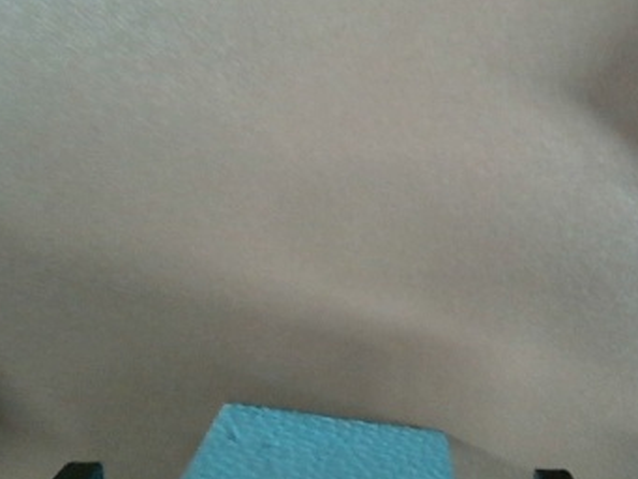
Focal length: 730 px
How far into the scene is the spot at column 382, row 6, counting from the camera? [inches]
6.8in
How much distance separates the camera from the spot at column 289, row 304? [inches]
7.4in
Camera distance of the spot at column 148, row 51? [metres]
0.181m
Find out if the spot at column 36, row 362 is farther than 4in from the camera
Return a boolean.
True
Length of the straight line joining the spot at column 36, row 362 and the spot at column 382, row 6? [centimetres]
12.9cm
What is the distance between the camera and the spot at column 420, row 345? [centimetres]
18.7cm
